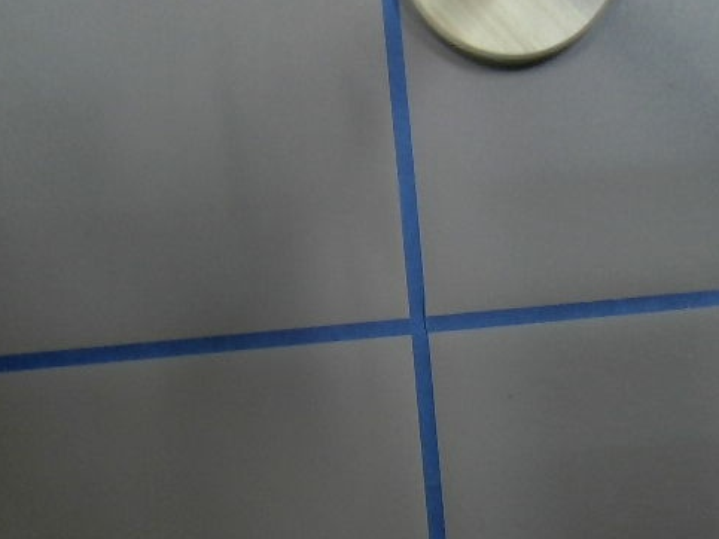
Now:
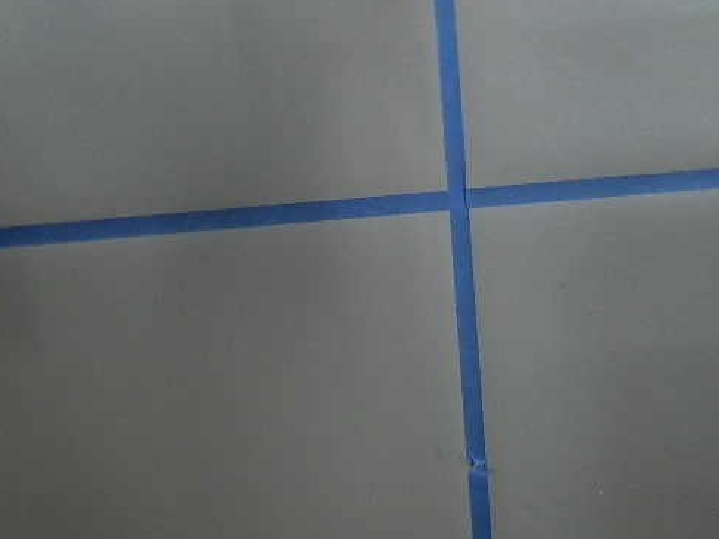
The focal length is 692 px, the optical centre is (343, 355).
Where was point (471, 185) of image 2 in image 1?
[429, 313]
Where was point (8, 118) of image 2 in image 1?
[34, 260]
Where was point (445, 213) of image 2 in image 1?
[408, 337]
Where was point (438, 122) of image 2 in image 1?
[401, 261]
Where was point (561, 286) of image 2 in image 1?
[508, 398]
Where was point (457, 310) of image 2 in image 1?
[419, 419]
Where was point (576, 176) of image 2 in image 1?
[519, 305]
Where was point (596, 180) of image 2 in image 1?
[536, 308]
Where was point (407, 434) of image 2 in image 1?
[377, 525]
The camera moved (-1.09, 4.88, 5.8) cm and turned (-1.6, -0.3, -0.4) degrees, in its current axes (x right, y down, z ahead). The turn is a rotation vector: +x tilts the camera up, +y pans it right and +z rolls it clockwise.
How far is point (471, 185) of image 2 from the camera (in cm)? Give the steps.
Match in image 1: (429, 313)
Lens distortion: small
Corrected for the turn = (429, 313) rotated by (1.6, 0.3, 0.4) degrees = (433, 294)
Parallax in y = 294 - 185 = 109 px
Pixels from centre = 294 - 355 = -61 px
Depth = (focal length * move down - pixels from centre * move ahead) / parallax = (692 * 4.88 - (-61) * 5.8) / 109 = (3376.96 - (-353.8)) / 109 = 3730.76 / 109 = 34.2 cm
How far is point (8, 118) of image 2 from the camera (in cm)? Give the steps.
Match in image 1: (34, 260)
Lens distortion: small
Corrected for the turn = (34, 260) rotated by (1.6, 0.3, 0.4) degrees = (38, 238)
Parallax in y = 238 - 118 = 120 px
Pixels from centre = 238 - 355 = -117 px
Depth = (focal length * move down - pixels from centre * move ahead) / parallax = (692 * 4.88 - (-117) * 5.8) / 120 = (3376.96 - (-678.6)) / 120 = 4055.56 / 120 = 33.8 cm
